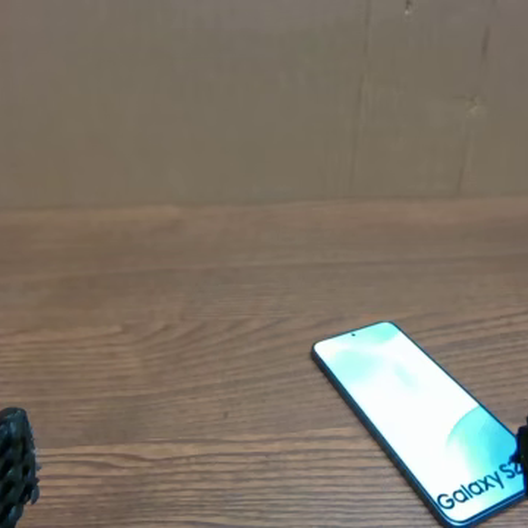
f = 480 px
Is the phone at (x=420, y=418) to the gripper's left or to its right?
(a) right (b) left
a
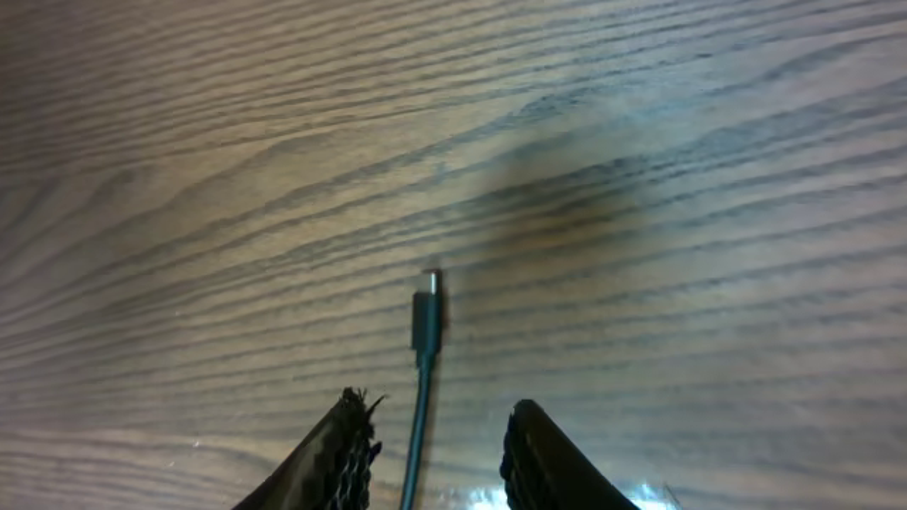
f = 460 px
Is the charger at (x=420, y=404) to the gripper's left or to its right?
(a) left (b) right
a
